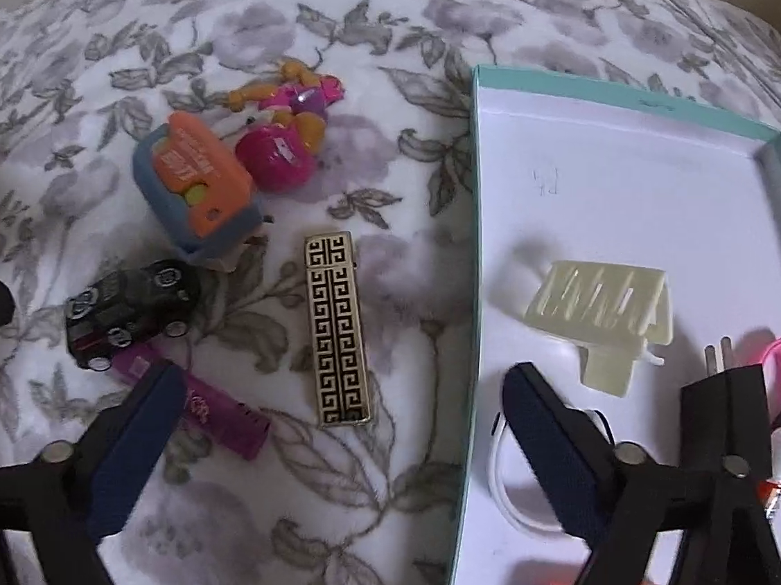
I'm about to grab the gold-and-black patterned lighter. How wide is it, in centimetres?
-> 2.0 cm
Tell me the distance from the viewpoint to the gold-and-black patterned lighter.
[a] 17.8 cm
[b] 77.4 cm
[c] 37.1 cm
-> [a] 17.8 cm
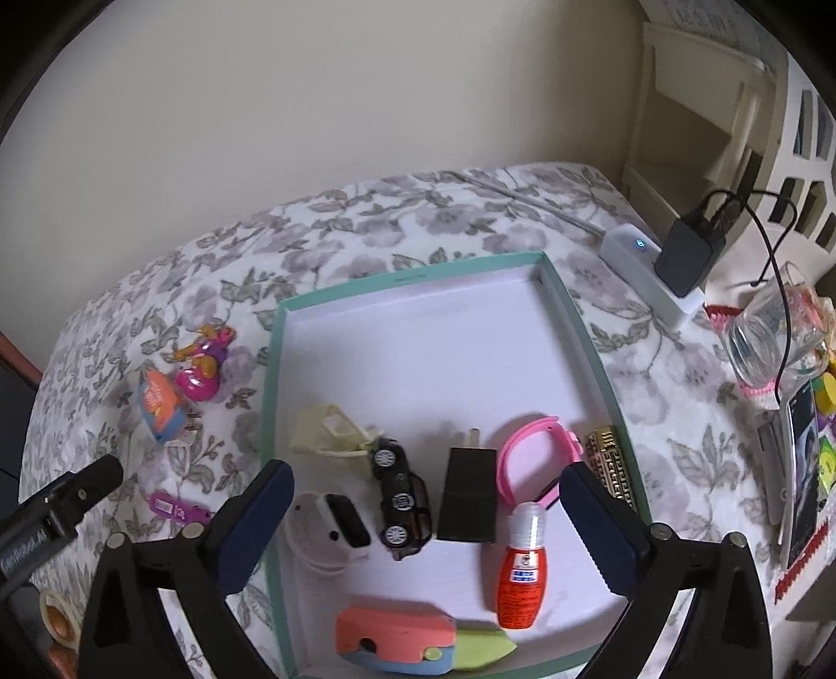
I'm about to grab the black toy car. How wide is it?
[a] 4.1 cm
[b] 2.5 cm
[c] 6.8 cm
-> [b] 2.5 cm
Tell me the distance from the viewpoint to the black toy car.
[a] 15.7 cm
[b] 30.4 cm
-> [a] 15.7 cm
